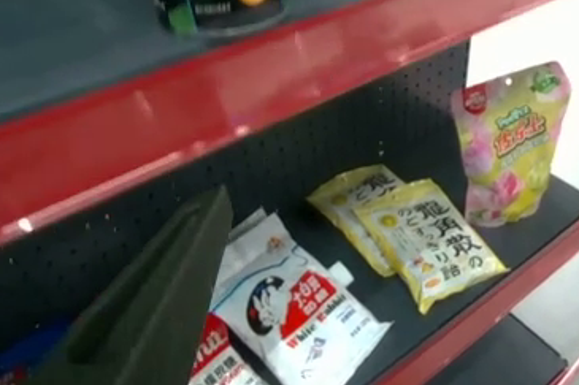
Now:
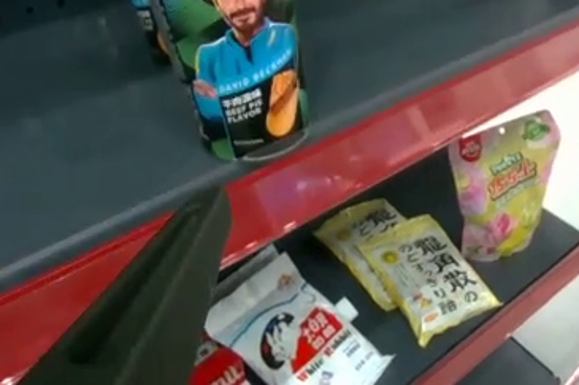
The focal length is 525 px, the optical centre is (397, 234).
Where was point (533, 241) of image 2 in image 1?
[541, 207]
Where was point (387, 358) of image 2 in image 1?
[385, 326]
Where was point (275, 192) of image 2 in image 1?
[246, 77]
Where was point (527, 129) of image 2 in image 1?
[536, 80]
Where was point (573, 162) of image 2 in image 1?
[577, 144]
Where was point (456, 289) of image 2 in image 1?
[459, 253]
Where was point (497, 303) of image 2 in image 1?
[503, 269]
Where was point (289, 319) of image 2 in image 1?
[278, 282]
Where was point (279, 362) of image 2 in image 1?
[267, 327]
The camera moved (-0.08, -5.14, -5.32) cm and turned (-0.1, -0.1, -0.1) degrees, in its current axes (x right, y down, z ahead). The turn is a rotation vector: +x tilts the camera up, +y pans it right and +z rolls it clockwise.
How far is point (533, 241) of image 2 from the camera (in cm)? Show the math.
Match in image 1: (541, 207)
Lens distortion: small
With the camera's turn undone = (541, 207) rotated by (0.1, 0.1, 0.1) degrees = (542, 206)
Disparity in y = 206 - 241 = -35 px
Pixels from centre = 206 - 234 = -28 px
Depth = (focal length × move down - pixels from centre × move ahead) / disparity = (525 × (-5.14) - (-28) × (-5.32)) / (-35) = (-2698.5 - 148.96) / (-35) = -2847.46 / (-35) = 81.4 cm
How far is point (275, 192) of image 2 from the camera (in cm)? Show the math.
Match in image 1: (246, 77)
Lens distortion: small
With the camera's turn undone = (246, 77) rotated by (0.1, 0.1, 0.1) degrees = (247, 76)
Disparity in y = 76 - 192 = -116 px
Pixels from centre = 76 - 234 = -158 px
Depth = (focal length × move down - pixels from centre × move ahead) / disparity = (525 × (-5.14) - (-158) × (-5.32)) / (-116) = (-2698.5 - 840.56) / (-116) = -3539.06 / (-116) = 30.5 cm
